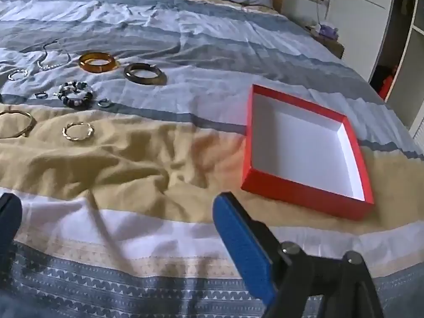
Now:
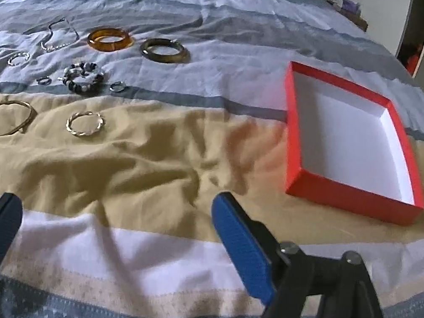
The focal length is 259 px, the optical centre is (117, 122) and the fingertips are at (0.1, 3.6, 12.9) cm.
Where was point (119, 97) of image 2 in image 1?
[105, 111]
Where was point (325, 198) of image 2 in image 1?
[278, 195]
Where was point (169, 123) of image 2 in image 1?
[146, 133]
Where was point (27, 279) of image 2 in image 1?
[35, 245]
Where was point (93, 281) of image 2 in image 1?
[87, 246]
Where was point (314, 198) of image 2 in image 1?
[267, 194]
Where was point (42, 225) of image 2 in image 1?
[47, 205]
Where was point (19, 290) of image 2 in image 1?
[29, 254]
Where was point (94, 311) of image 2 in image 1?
[88, 269]
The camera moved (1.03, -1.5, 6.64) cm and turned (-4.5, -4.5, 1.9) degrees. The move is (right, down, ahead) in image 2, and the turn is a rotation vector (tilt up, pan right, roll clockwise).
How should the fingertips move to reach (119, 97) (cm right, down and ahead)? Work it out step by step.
In image 1: (105, 111)
Lens distortion: small
With the camera's turn undone = (105, 111) rotated by (4.5, 4.5, -1.9) degrees = (125, 91)
Shift in x = 125 - 119 = 6 px, too small to triangulate
Depth by eye: about 31.8 cm
Right of the camera = (x - centre x) * depth / focal length = (119 - 117) * 31.8 / 259 = 0.2 cm
Down from the camera = (y - centre y) * depth / focal length = (97 - 122) * 31.8 / 259 = -3.1 cm
From the fingertips = (right, down, depth) - fingertips = (0.2, -3.1, 31.8) - (0.1, 3.6, 12.9) = (0.1, -6.7, 18.9) cm
If I closed now, would that point be between the fingertips? no
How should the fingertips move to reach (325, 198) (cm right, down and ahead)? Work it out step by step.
In image 1: (278, 195)
Lens distortion: too large to triangulate
Depth by eye: about 17.8 cm
Right of the camera: about 19.8 cm
Down from the camera: about 7.2 cm
From the fingertips = (right, down, depth) - fingertips = (19.8, 7.2, 17.8) - (0.1, 3.6, 12.9) = (19.7, 3.6, 4.9) cm
If I closed now, would that point be between the fingertips? no
